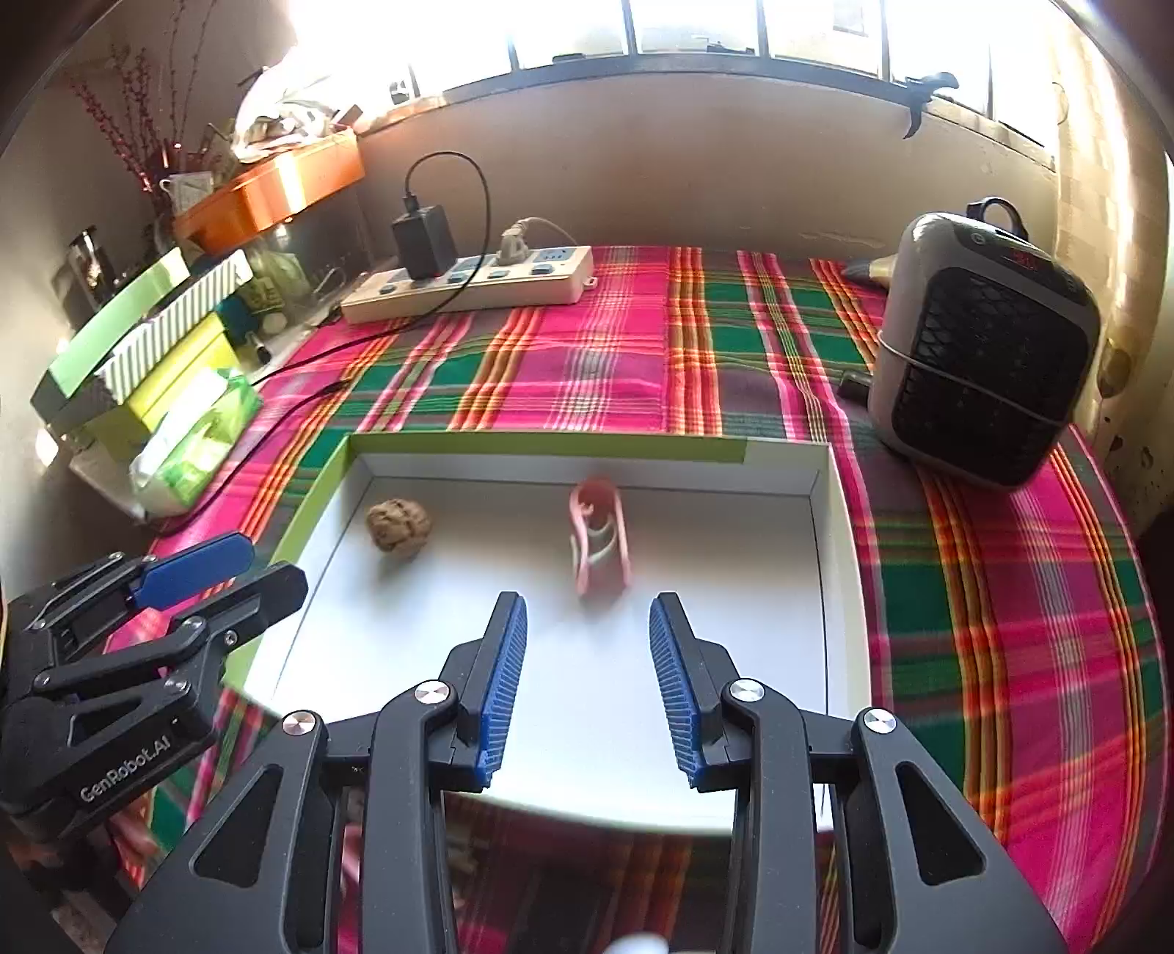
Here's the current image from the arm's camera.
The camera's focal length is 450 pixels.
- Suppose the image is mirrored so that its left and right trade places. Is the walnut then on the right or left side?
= right
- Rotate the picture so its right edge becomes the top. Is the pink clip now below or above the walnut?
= above
